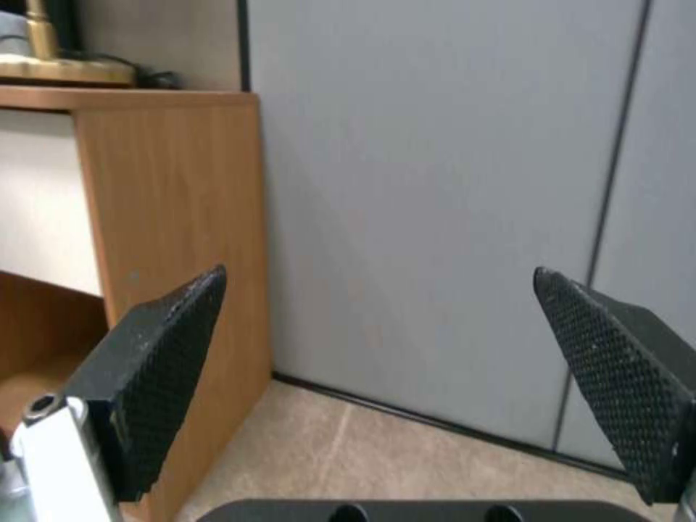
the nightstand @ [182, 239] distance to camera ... 43 centimetres
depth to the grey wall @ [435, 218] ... 52 centimetres
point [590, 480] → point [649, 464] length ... 63 centimetres
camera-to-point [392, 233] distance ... 54 centimetres
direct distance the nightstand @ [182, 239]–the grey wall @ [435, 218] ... 34 centimetres
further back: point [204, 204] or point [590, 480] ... point [590, 480]
